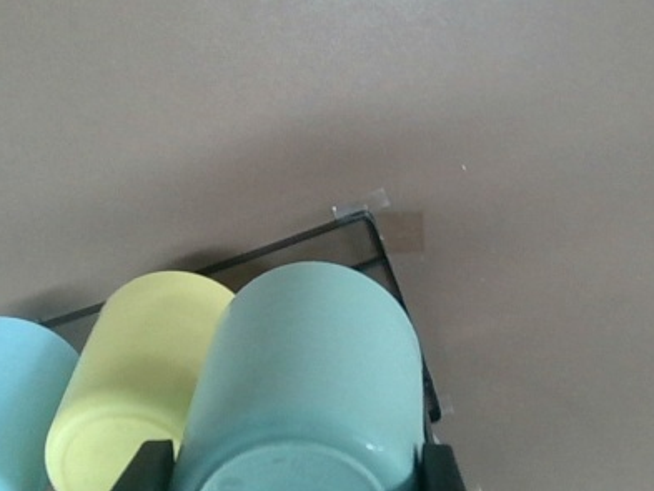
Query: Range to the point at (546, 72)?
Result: around 32.6 centimetres
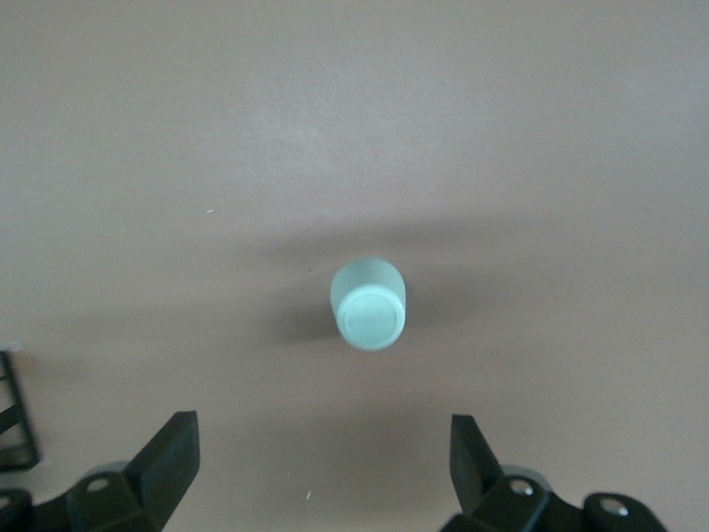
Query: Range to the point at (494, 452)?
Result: around 46.9 centimetres
